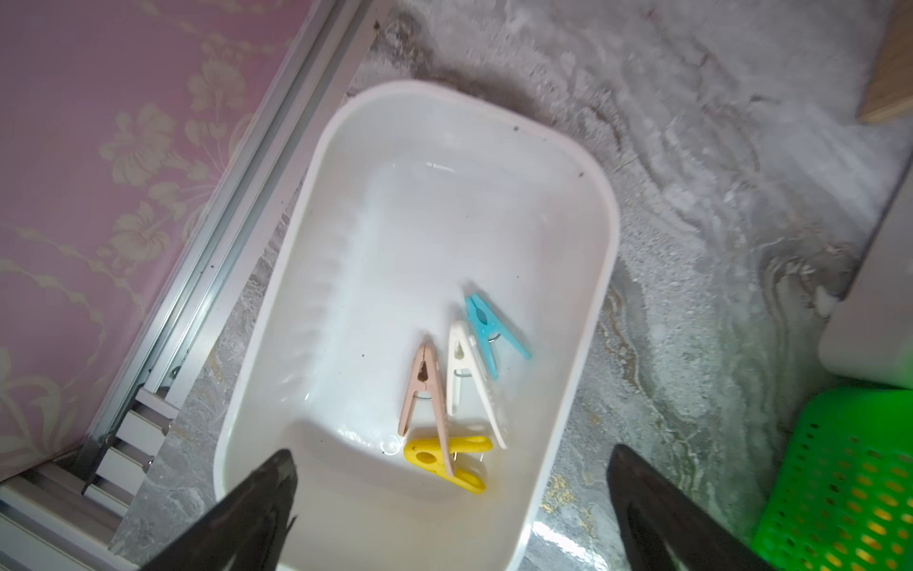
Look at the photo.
Q1. How far must you still advance to be level with the pale pink-beige clothespin at x=426, y=373?
Options: 10.8 cm | 5.2 cm
A1. 10.8 cm

Q2. Is the pale pink-beige clothespin at x=426, y=373 left or right of the gripper, and by how much? I need it in centimeters.
A2. 1.8 cm to the left

